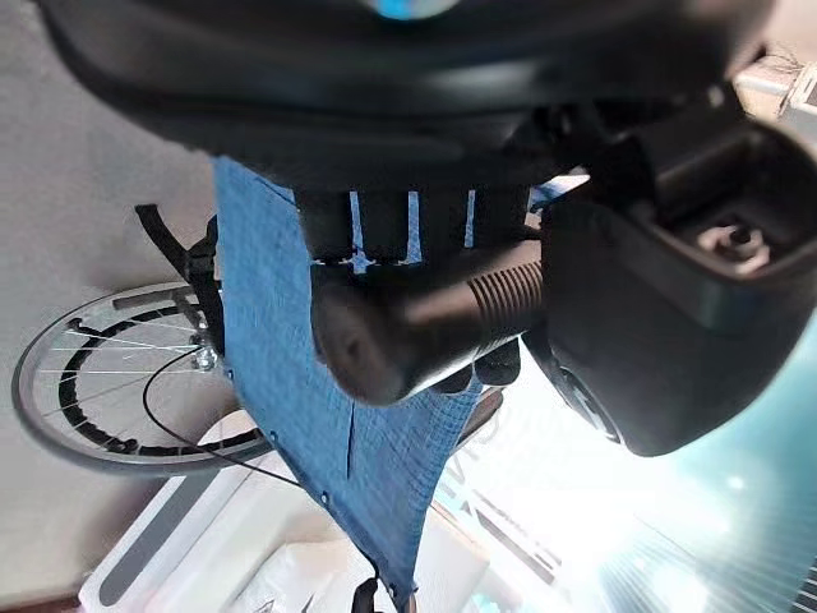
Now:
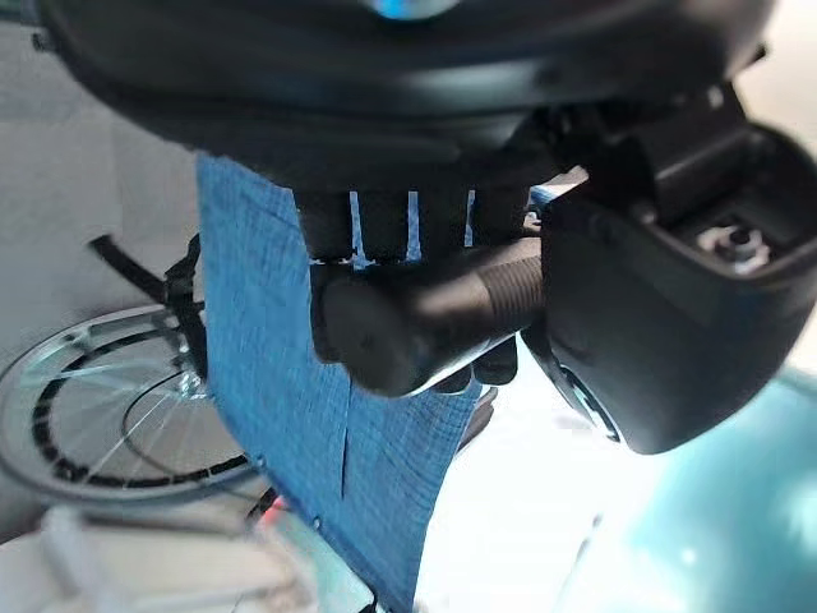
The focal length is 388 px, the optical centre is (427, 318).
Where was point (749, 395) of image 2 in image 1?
on the gripper
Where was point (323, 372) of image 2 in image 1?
hidden
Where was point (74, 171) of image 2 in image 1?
hidden
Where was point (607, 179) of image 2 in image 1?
on the gripper
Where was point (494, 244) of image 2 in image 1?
on the gripper
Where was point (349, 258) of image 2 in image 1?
on the gripper
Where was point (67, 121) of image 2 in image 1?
hidden
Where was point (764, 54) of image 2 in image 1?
on the gripper
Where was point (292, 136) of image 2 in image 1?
on the gripper
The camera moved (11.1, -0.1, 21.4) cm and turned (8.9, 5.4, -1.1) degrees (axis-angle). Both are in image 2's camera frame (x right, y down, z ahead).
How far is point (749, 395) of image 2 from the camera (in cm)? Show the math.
In image 1: it moves with the camera, so can't triangulate
Estimated depth ≈ 6.2 cm
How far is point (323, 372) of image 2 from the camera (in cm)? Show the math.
In image 1: hidden, so can't triangulate
Estimated depth ≈ 38.4 cm
